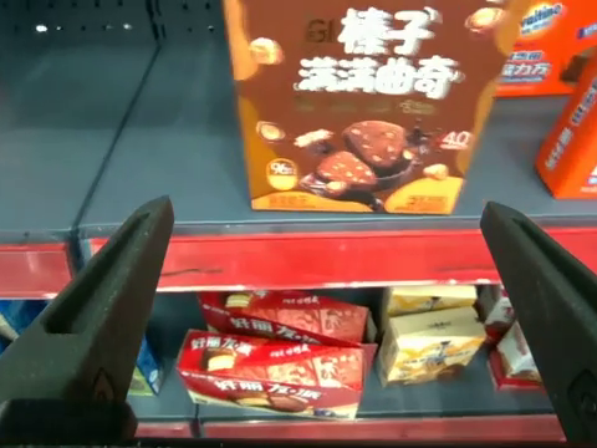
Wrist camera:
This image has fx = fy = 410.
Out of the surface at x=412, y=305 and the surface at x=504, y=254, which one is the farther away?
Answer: the surface at x=412, y=305
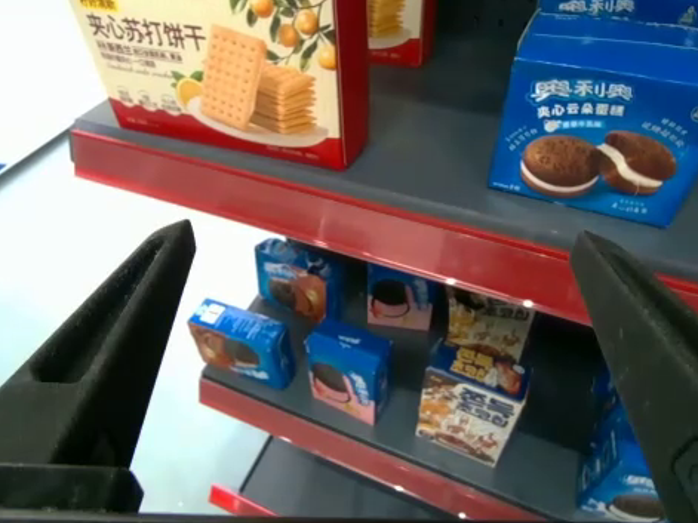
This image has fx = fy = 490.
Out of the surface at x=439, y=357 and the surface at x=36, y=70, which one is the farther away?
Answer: the surface at x=36, y=70
